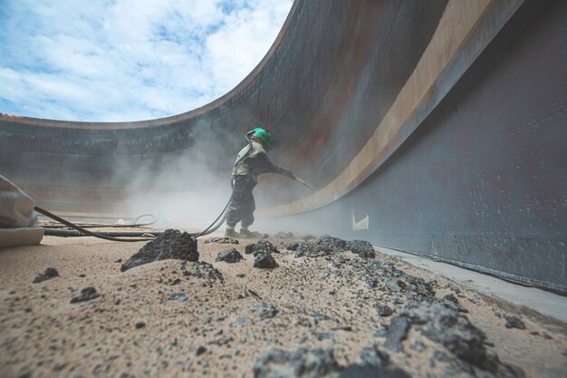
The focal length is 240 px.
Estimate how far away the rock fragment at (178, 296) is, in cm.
85.2
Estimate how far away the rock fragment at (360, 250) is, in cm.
193.6
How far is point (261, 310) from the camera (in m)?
0.794
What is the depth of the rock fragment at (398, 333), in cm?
64.1
